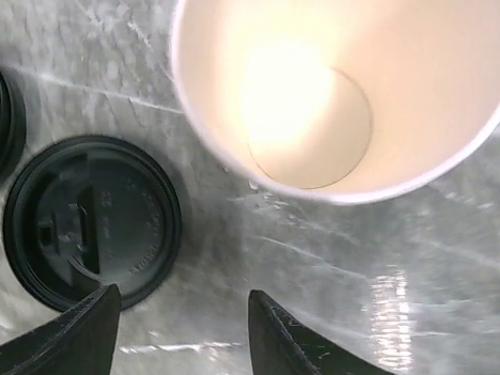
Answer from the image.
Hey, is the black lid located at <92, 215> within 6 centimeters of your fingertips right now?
No
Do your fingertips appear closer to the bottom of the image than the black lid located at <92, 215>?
Yes
